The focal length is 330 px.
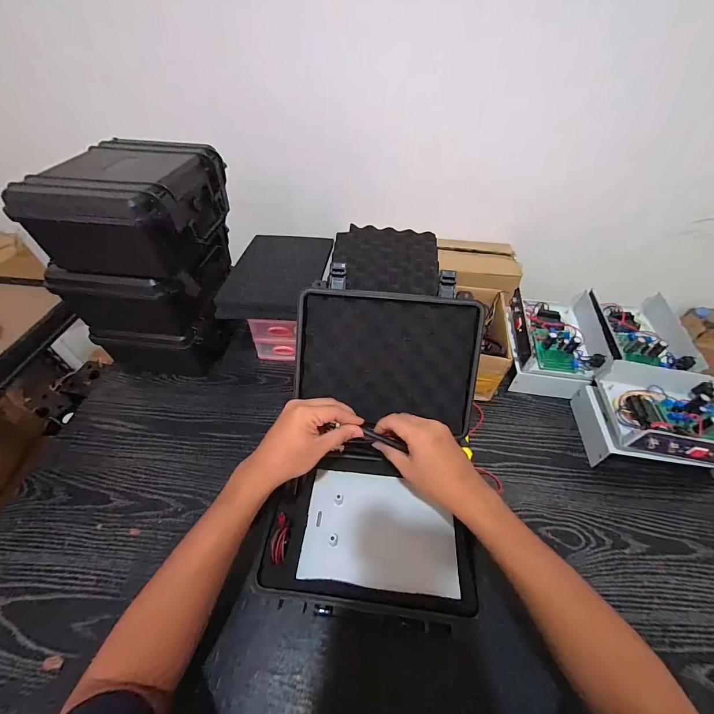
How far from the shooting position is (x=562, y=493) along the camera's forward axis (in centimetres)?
55.3

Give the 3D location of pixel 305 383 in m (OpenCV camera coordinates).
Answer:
(-0.084, 0.044, 0.530)

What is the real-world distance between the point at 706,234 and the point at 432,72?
1.061 m

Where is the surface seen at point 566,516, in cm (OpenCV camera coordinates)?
(34.3, 26.1, 53.3)

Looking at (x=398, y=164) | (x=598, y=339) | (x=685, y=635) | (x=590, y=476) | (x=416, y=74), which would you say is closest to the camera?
(x=685, y=635)

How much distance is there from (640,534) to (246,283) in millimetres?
815

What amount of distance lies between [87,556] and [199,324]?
41.2cm

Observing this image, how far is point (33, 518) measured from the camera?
1.696ft

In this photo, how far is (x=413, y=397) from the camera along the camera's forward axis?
0.511 m

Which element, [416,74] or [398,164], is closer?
[416,74]

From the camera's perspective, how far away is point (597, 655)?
29.0 centimetres

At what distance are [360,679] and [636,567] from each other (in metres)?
0.435

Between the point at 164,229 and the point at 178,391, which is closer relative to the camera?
the point at 164,229

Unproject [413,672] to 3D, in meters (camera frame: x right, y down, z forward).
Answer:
(0.068, 0.381, 0.393)

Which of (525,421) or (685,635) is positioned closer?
(685,635)

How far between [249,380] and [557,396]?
657 millimetres

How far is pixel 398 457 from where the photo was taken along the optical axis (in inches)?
16.48

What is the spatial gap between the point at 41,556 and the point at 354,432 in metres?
0.504

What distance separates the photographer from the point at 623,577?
0.484 m

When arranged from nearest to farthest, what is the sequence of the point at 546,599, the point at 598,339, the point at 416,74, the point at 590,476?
the point at 546,599 → the point at 590,476 → the point at 598,339 → the point at 416,74

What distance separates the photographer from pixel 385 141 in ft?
3.853

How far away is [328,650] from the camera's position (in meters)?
0.420

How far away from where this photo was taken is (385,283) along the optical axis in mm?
606
